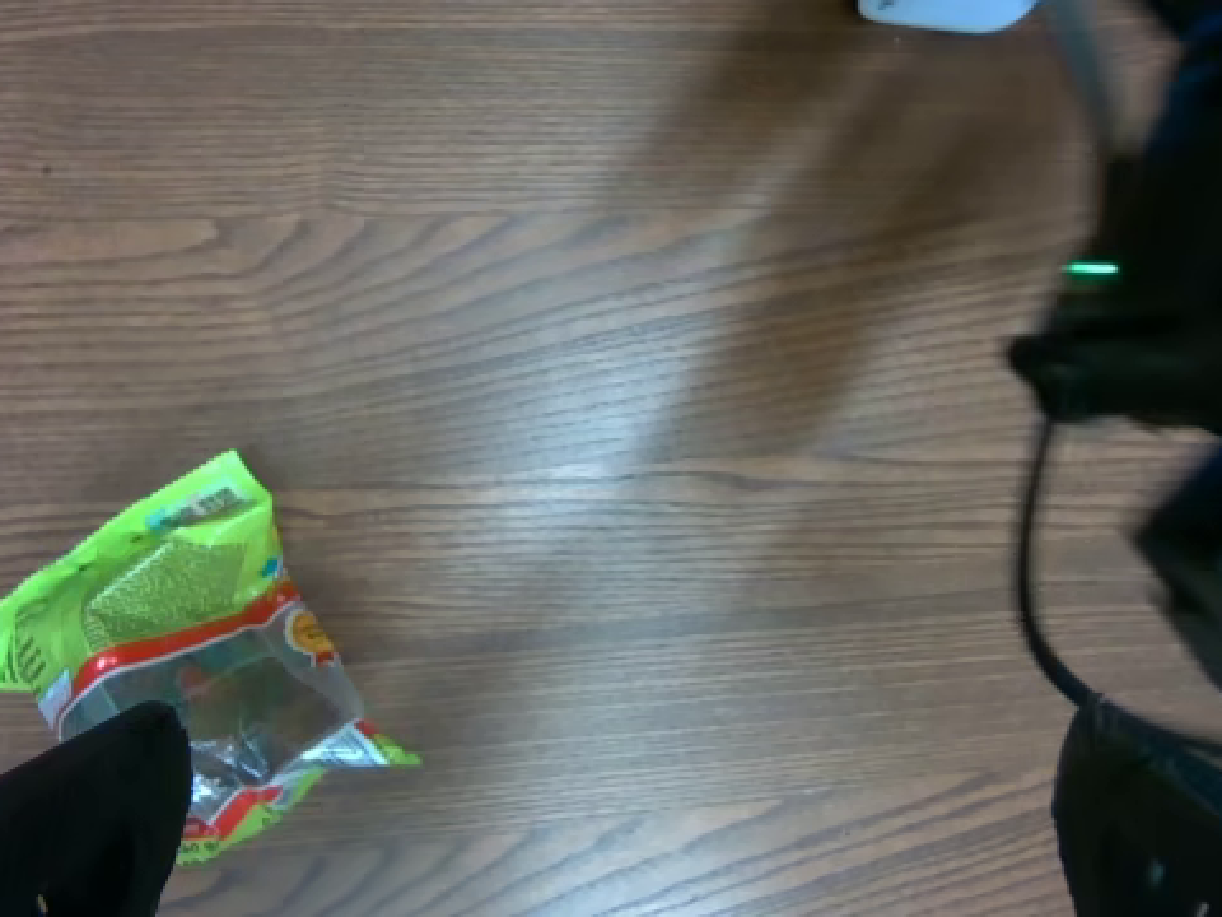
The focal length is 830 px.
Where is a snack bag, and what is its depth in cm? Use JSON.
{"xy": [164, 615], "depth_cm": 31.1}
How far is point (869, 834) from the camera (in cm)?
39.9
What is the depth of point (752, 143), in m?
0.406
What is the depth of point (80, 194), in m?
0.358
